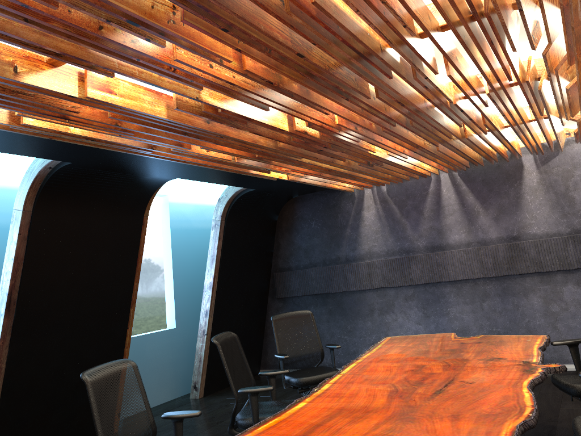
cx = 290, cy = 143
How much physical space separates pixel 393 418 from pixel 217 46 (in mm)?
2325

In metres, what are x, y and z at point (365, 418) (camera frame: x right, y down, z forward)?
(0.43, 1.59, 2.87)

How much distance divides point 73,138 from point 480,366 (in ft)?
11.9

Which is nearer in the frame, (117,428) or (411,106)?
(117,428)

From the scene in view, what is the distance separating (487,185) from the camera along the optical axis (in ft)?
24.9

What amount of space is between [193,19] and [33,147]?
278cm

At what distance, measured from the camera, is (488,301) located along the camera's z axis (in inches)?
288

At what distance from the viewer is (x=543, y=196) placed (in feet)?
23.5

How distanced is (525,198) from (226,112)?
17.5 ft

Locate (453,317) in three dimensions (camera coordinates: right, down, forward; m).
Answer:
(2.46, 2.63, 7.53)

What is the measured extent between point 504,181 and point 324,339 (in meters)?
3.97

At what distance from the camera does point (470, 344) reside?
4.78m

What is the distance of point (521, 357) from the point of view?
3.95 m

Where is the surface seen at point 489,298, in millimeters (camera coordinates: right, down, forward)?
(2924, 2286, 7315)

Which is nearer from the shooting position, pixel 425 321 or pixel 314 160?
pixel 314 160

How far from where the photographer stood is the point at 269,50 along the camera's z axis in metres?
2.91

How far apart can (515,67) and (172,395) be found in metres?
7.11

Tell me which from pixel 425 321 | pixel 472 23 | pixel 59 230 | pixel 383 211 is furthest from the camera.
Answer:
pixel 383 211

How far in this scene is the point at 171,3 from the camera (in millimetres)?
2556

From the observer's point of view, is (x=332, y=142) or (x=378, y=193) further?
(x=378, y=193)

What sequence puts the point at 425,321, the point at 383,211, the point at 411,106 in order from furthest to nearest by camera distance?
the point at 383,211, the point at 425,321, the point at 411,106

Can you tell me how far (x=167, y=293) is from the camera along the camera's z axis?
846 cm

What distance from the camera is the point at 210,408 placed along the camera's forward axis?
6964 millimetres
